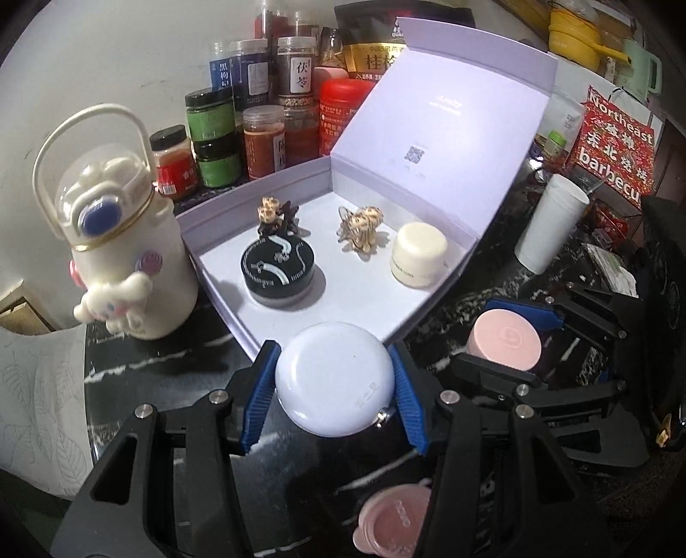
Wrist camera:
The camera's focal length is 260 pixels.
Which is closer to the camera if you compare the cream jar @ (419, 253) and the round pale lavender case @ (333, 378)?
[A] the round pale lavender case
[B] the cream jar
A

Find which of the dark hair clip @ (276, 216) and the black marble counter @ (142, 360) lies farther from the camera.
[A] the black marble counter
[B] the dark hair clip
B

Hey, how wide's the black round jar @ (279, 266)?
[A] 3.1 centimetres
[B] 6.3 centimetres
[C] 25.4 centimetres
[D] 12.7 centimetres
B

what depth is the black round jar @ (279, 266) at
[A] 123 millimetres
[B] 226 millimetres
B

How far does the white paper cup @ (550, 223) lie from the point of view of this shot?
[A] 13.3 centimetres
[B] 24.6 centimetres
B

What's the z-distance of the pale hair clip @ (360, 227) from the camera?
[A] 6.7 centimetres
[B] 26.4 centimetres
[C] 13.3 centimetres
B

